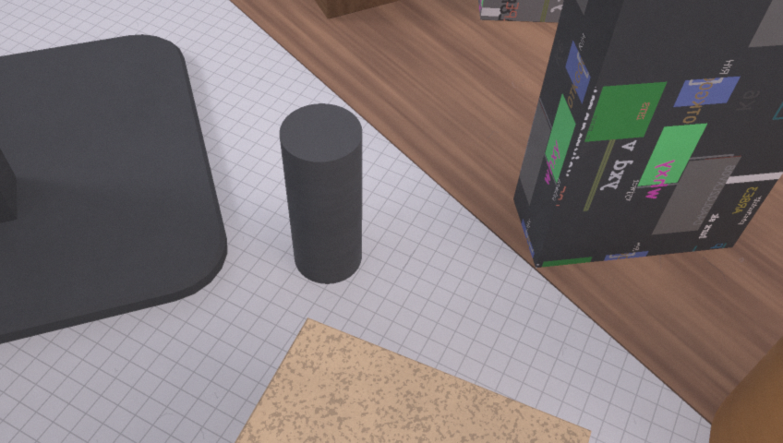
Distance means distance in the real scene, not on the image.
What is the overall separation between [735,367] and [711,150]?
0.087 m

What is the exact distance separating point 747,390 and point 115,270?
238mm

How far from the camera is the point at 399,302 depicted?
0.301m

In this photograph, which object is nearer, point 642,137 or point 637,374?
point 642,137

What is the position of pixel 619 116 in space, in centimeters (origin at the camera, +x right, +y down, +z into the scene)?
(7.6, -3.5, 24.5)

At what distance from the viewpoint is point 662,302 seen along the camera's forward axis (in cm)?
30.4

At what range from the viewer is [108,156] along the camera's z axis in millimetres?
333

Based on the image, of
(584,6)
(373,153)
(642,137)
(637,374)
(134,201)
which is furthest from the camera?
(373,153)

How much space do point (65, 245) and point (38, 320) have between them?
0.115 feet

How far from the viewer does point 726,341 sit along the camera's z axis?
0.293 metres

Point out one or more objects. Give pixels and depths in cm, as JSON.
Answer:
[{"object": "cylinder", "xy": [324, 190], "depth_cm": 25.9}]

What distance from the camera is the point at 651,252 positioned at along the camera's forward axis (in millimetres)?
315

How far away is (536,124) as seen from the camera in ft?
0.959

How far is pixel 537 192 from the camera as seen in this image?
0.299 meters

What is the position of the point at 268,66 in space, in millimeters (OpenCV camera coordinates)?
(-66, -83, 390)

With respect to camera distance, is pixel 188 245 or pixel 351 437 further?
pixel 188 245

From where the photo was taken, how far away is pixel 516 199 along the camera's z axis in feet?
1.082

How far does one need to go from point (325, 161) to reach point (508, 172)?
12.6 cm
